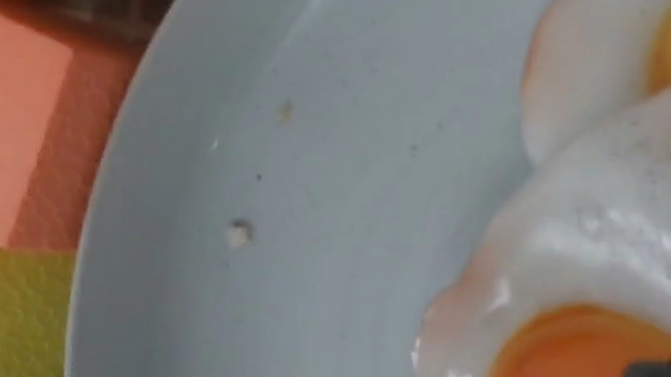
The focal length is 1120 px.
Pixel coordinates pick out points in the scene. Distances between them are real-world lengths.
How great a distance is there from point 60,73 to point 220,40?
0.087ft

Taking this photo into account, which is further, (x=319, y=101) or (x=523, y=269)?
(x=319, y=101)

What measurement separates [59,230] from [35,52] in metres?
0.031

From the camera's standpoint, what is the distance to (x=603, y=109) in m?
0.154

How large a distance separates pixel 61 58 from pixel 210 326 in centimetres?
5.2

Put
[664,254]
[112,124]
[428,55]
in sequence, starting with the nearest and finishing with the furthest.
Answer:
[664,254] < [428,55] < [112,124]

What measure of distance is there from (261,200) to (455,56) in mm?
44

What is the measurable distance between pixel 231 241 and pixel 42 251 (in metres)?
0.033

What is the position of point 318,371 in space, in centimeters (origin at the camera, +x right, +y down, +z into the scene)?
(-0.3, 3.1, 18.8)

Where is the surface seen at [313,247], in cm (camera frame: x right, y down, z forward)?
(-0.4, 1.0, 19.0)

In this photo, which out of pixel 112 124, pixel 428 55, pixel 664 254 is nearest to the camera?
pixel 664 254

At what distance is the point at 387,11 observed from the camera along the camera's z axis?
182 millimetres

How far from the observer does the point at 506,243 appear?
0.515ft

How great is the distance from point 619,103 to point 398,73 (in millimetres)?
41

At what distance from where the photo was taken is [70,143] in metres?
0.194

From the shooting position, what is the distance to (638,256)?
0.144 metres

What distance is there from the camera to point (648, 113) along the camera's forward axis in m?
0.147

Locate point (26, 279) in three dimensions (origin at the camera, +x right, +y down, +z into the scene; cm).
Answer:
(-5.6, 1.6, 20.8)

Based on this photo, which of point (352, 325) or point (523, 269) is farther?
point (352, 325)

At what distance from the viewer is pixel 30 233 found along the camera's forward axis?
7.69 inches

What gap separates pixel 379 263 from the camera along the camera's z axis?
182 mm

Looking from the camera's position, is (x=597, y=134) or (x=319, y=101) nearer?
(x=597, y=134)

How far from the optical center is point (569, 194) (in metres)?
0.152
